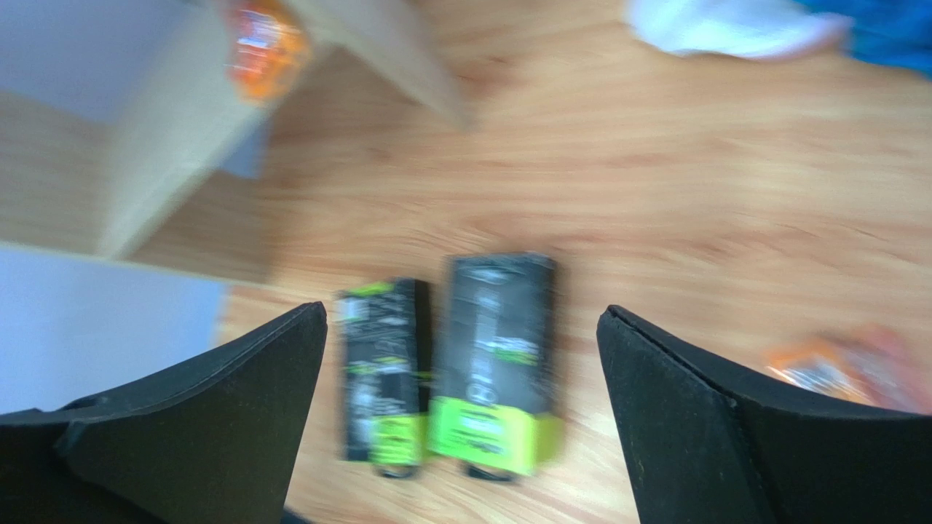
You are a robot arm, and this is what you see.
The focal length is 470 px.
Operator: find the forward offset of the blue cloth near (891, 37) from the fingertips along the gripper's pointing direction
[1] 15.2 inches [2] 9.2 inches
Robot: [2]
Operator: is the blue cloth near (891, 37) left of the jaws
[1] No [2] Yes
Robot: [1]
